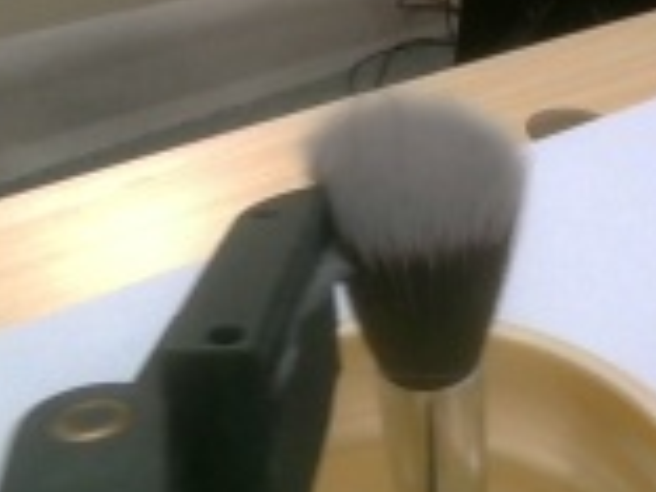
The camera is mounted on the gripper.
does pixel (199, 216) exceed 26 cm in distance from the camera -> yes
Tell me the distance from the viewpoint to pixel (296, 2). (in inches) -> around 66.2 in
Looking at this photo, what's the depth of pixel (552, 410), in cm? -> around 15.4 cm
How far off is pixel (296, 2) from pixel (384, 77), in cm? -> around 27.4 cm
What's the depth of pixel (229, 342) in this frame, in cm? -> around 7.4 cm
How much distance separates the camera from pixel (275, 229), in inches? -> around 3.7 in
